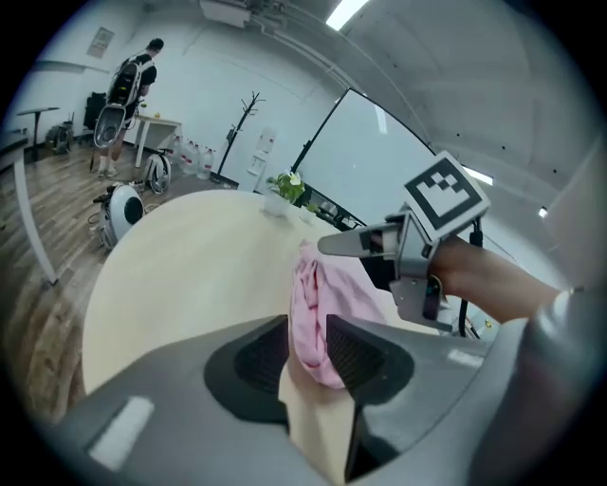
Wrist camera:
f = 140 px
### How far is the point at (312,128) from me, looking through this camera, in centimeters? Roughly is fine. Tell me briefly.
Looking through the camera, the point at (312,128) is about 235 cm away.

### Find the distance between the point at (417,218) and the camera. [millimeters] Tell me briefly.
The distance between the lens and the point at (417,218) is 106 mm.

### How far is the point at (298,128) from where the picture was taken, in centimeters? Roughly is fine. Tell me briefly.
The range from the camera to the point at (298,128) is 228 cm.

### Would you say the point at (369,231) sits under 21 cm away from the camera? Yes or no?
Yes

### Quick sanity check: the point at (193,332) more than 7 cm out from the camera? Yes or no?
Yes

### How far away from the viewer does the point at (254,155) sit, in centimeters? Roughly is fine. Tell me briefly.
The point at (254,155) is at a depth of 230 cm.

